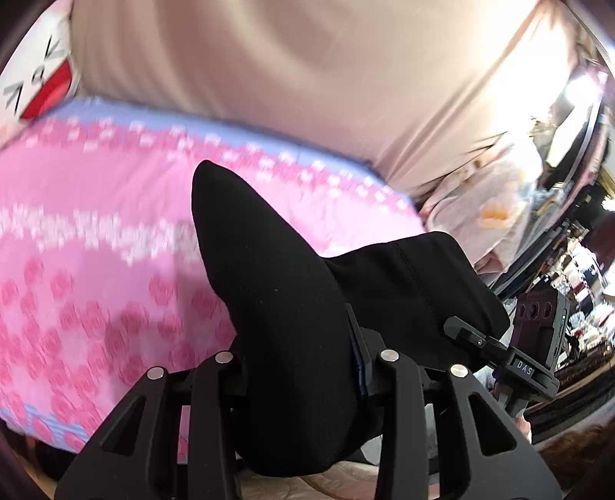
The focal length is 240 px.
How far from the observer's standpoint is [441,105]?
0.504 m

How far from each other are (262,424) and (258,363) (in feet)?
0.072

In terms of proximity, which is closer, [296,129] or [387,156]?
[296,129]

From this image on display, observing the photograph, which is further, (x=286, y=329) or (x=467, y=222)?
(x=467, y=222)

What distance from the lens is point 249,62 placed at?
1.158ft

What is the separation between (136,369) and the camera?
0.523 ft

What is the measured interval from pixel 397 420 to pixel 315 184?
0.551m

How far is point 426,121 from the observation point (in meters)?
0.561

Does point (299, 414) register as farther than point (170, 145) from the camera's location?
No

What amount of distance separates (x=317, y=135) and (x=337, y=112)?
0.320 feet

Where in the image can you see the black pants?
(292, 308)

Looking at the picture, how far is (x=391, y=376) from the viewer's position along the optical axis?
0.070 metres

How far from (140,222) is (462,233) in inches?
34.69

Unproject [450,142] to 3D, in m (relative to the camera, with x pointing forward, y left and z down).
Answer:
(0.623, -0.479, -0.358)

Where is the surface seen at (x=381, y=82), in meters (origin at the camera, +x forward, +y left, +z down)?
(0.432, -0.175, -0.392)

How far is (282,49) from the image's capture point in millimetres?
338

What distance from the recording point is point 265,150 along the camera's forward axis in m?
0.549

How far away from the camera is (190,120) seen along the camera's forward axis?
0.476 meters
